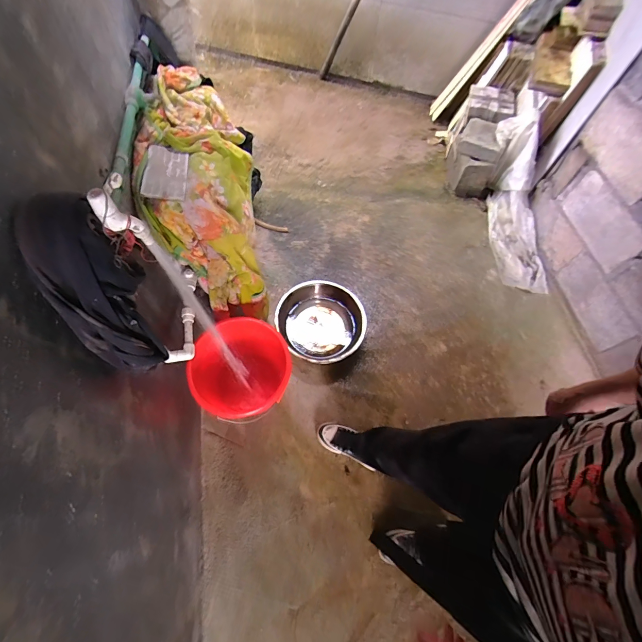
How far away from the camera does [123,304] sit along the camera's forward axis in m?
0.537

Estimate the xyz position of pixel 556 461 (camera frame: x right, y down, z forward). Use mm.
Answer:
(200, 119, 281)

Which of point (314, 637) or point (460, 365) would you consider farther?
point (460, 365)

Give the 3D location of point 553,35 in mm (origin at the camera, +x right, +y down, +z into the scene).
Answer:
(948, -1165, 1353)

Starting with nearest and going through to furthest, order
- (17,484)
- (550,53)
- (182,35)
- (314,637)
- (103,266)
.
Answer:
1. (17,484)
2. (103,266)
3. (314,637)
4. (182,35)
5. (550,53)

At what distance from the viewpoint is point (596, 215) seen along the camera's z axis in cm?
121.1

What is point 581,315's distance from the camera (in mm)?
1392

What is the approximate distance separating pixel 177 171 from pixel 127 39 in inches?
16.46

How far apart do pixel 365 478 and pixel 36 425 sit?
992 mm

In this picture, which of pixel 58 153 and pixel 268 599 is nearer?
pixel 58 153

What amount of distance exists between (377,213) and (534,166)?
715mm

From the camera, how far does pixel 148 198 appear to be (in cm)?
82.0

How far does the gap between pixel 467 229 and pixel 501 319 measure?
0.493 meters

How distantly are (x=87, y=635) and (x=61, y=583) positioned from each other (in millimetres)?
123

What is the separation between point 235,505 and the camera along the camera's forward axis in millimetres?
1101

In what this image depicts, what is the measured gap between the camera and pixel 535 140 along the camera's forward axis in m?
1.444

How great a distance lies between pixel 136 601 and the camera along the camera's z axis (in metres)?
0.610

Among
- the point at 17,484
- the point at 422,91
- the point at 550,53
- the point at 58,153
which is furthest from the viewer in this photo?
the point at 422,91

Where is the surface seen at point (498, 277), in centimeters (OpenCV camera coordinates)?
(79.5, -19.3, 148.4)

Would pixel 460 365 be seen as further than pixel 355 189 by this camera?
No

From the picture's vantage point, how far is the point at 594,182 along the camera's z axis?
1228 mm

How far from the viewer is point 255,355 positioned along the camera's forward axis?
1.158 meters

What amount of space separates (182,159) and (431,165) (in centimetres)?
147.3
